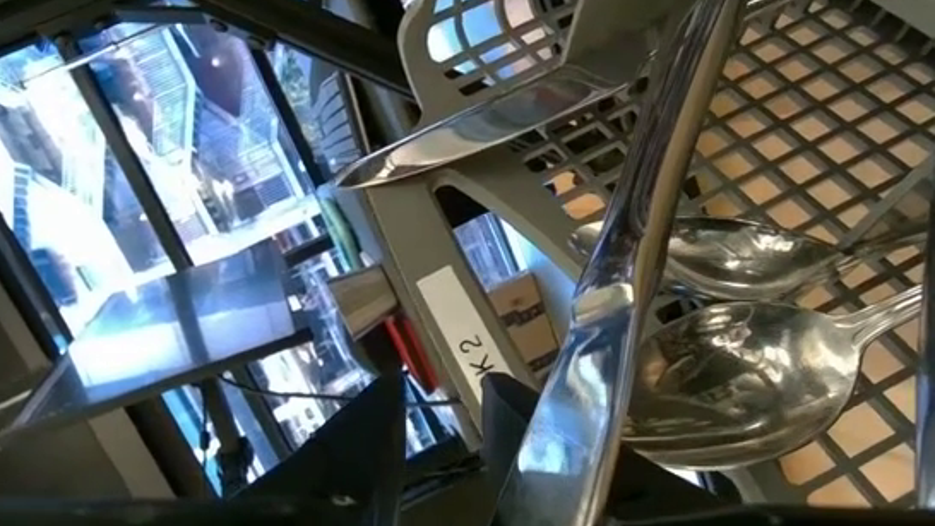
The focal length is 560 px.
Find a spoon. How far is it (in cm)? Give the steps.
Location: (747, 374)
Endpoints: (767, 303), (780, 455)
Apparent span = √((780 - 767)² + (455 - 303)²) = 153 px
Actual span ≈ 3.6 cm
Distance = focal length × actual span / apparent span = 560 × 3.6 / 153 = 13.2 cm
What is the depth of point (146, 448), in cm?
327.6
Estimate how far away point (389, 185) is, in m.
0.181
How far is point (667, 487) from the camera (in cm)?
6.4
